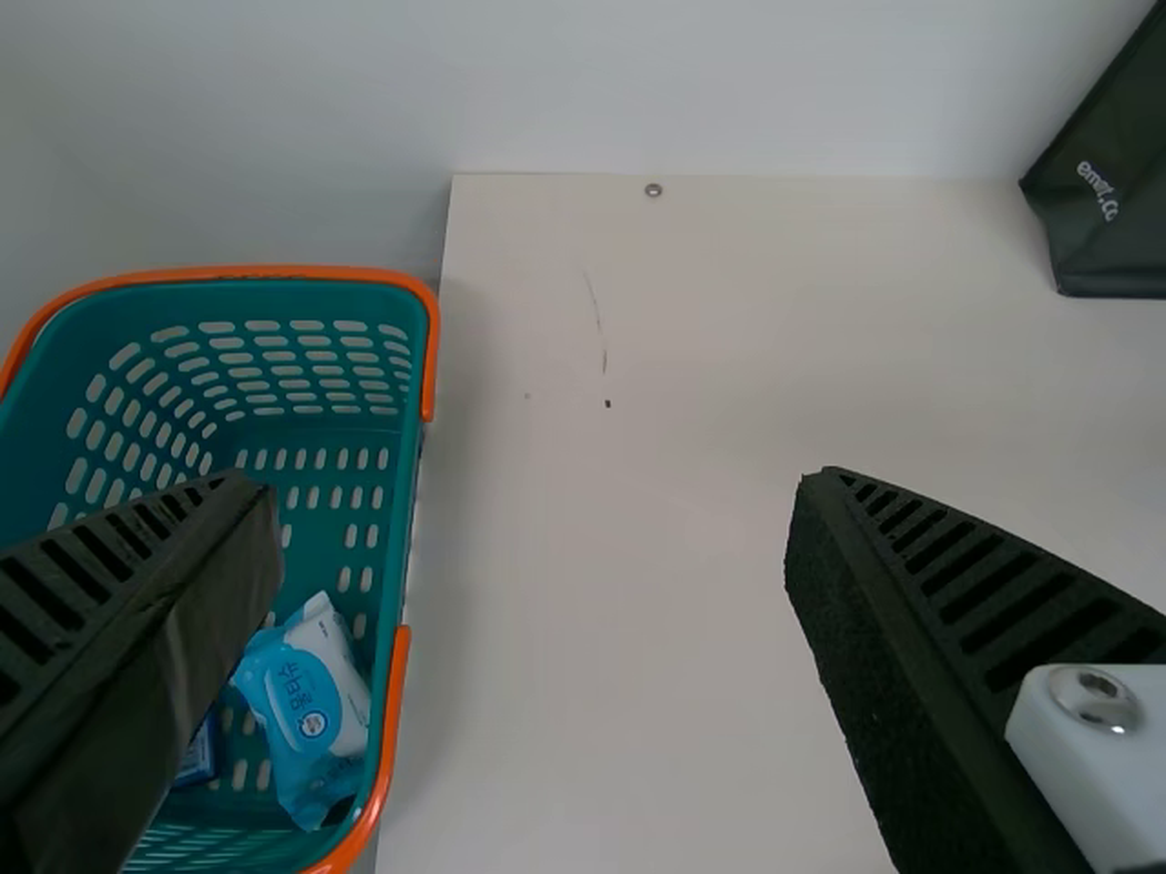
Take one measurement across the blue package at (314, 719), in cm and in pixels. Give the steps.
True size ≈ 13.1 cm
Opposite edges: (278, 627), (346, 798)
Size in pixels = √((346 - 278)² + (798 - 627)²) = 184 px
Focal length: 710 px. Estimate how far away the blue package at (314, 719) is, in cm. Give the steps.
Distance from the camera = focal length × true size / size in pixels = 710 × 13.1 / 184 = 50.5 cm
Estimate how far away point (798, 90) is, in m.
0.534
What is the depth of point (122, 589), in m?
0.081
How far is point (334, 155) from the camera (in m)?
0.590
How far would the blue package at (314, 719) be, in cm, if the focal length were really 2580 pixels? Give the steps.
Distance from the camera = focal length × true size / size in pixels = 2580 × 13.1 / 184 = 183.7 cm
